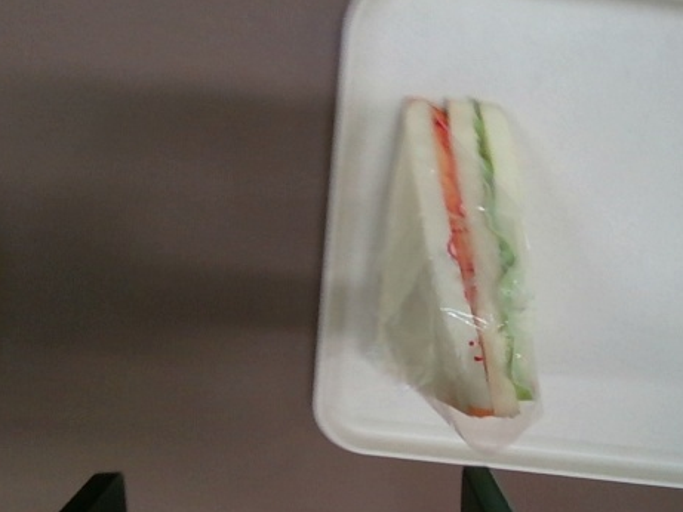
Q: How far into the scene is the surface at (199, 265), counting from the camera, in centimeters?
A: 32.6 cm
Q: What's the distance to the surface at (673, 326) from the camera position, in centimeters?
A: 31.2 cm
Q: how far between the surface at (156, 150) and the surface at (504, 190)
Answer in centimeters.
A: 17.8 cm
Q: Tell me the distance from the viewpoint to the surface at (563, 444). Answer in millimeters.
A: 344 mm
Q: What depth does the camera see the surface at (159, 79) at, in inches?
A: 11.5 in
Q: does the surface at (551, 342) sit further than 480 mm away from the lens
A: no
